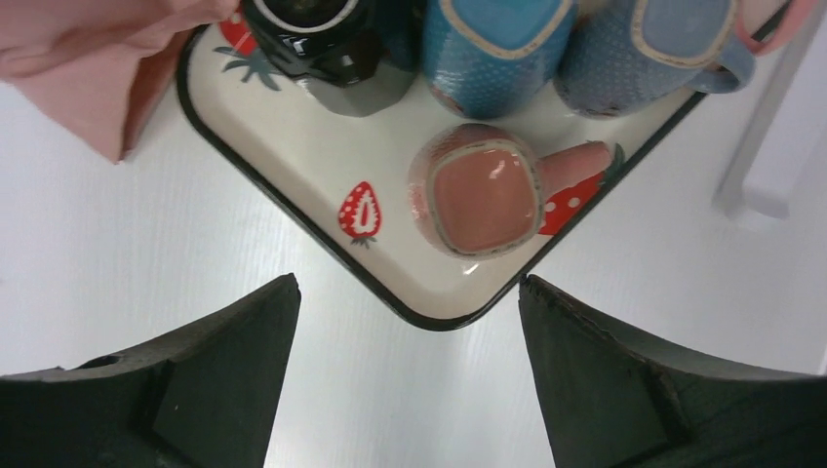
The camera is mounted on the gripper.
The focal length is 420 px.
If you crop this photo from the top edge downward, is the black mug at (x=339, y=44) the last of the two to be cut away, compared with the terracotta mug at (x=484, y=184)?

no

A person facing the same way as the camera: which side of the blue mug at (x=494, y=41) is the black mug at (x=339, y=44) on for them, left or right?

left

Pulling the pink cloth at (x=90, y=51) to centre it in the picture: is the trailing edge its right or left side?

left

If this image were split down the middle into two tiles, which tile would hold the part of the pink cloth at (x=90, y=51), right or left?

left

